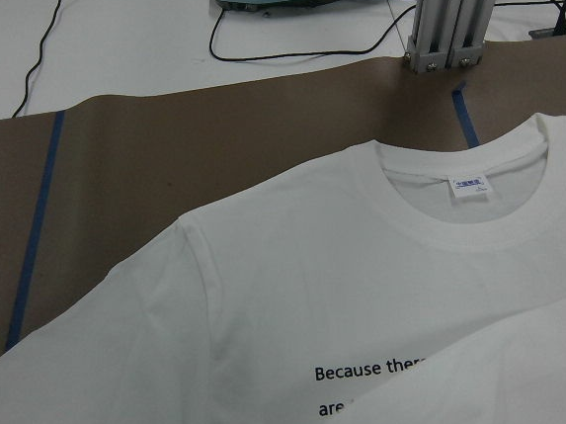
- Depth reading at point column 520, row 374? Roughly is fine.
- Approximately 30 cm.
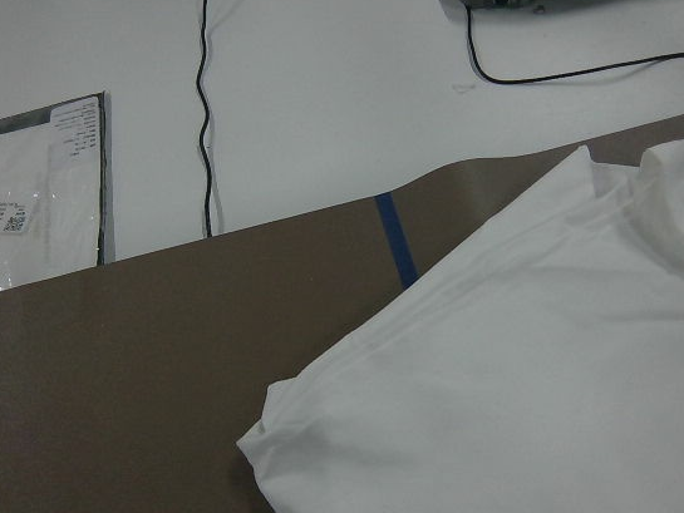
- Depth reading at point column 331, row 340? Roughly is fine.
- Approximately 32 cm.
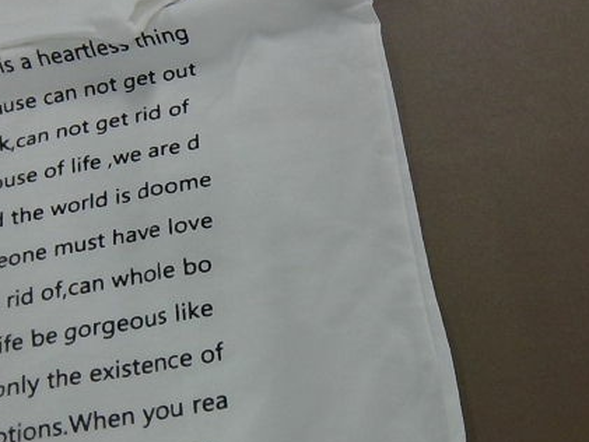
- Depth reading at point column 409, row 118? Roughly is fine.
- Approximately 33 cm.
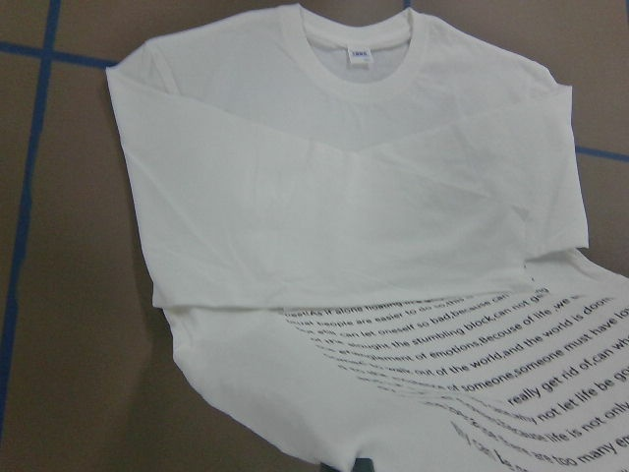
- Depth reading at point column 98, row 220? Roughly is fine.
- Approximately 44 cm.
